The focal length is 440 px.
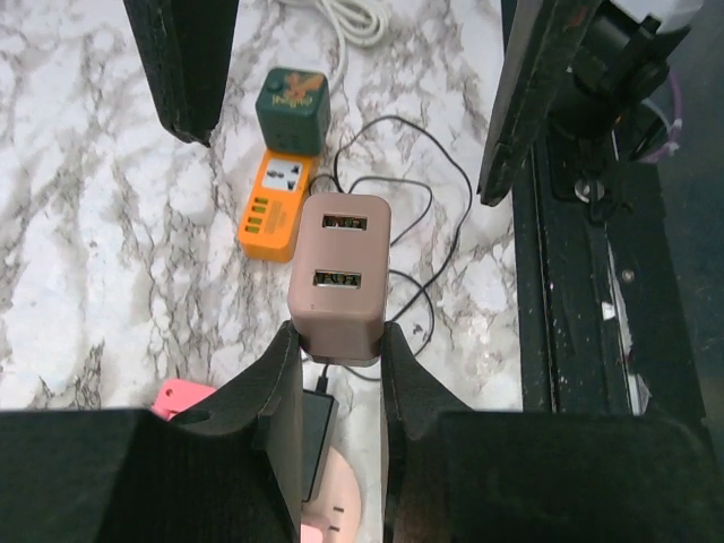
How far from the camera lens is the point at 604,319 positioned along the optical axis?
411 mm

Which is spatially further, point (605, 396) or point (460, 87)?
point (460, 87)

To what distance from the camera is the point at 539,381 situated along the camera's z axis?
1.284 feet

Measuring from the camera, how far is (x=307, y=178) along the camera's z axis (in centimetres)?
43.4

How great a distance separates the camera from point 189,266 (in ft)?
1.407

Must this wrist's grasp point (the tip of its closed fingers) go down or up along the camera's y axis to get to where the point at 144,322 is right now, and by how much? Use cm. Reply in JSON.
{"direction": "down", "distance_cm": 2.4}

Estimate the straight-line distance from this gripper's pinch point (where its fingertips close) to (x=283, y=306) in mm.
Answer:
274

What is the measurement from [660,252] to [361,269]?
432mm

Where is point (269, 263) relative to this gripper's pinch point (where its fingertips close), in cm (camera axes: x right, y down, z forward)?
(-8.6, -3.2, 28.1)

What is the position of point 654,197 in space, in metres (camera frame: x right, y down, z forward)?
(0.303, -0.083, 0.460)

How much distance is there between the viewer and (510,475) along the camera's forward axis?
30 millimetres

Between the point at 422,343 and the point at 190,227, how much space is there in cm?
25.6

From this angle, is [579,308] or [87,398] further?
[579,308]

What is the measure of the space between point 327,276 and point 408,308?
29.9cm

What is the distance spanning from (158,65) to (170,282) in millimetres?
364

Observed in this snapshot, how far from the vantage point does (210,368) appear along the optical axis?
1.282 ft

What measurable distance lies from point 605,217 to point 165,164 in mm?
465

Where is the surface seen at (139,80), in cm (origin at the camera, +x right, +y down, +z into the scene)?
(-26.9, -23.3, 52.1)

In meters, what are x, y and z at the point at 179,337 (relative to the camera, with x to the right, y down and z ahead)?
(-0.169, 0.055, 0.401)

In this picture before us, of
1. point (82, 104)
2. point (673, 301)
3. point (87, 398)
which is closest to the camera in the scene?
point (87, 398)

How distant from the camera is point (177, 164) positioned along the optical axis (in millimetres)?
474

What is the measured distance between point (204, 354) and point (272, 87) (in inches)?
9.70

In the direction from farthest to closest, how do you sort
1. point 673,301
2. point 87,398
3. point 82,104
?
point 82,104, point 673,301, point 87,398

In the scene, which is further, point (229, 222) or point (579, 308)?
point (229, 222)

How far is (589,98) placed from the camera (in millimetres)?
433

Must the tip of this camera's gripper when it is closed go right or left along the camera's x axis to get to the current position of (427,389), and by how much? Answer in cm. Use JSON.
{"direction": "right", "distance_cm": 1.9}

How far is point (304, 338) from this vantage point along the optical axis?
0.410 feet
